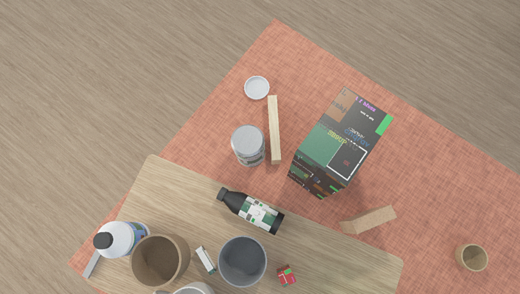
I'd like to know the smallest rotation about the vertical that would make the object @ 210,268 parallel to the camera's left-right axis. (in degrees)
56

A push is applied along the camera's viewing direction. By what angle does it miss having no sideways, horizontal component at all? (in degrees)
14

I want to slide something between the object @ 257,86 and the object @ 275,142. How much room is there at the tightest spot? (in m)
0.014

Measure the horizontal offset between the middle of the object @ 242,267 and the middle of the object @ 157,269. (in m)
0.165

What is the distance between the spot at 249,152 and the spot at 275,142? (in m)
0.097

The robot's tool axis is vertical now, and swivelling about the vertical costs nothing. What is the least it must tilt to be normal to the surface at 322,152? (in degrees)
0

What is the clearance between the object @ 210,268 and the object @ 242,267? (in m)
0.021

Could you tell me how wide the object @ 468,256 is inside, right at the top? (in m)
0.047

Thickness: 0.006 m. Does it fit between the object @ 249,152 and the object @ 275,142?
yes

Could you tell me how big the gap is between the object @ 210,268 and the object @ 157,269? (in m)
0.015

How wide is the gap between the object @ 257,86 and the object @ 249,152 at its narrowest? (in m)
0.095

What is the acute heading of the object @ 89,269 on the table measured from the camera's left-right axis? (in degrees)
66

